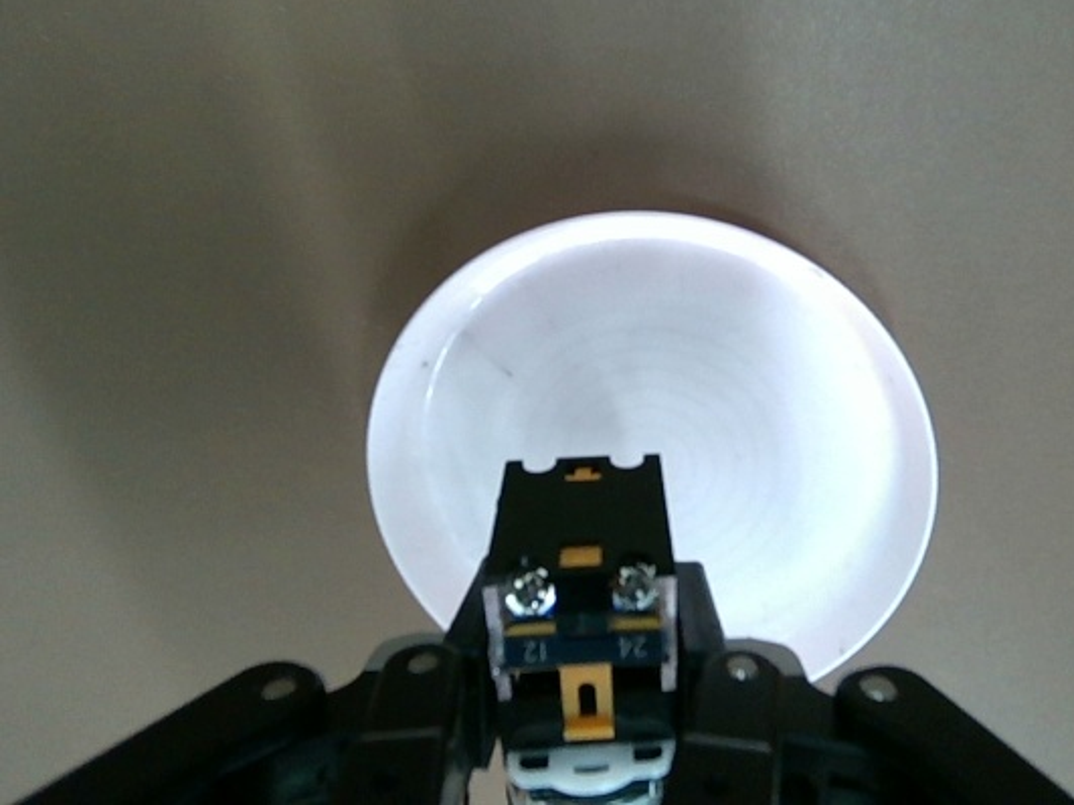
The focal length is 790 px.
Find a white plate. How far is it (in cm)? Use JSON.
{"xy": [621, 334], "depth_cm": 24.8}
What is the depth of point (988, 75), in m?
0.220
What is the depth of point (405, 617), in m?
0.299
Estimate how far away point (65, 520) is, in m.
0.298
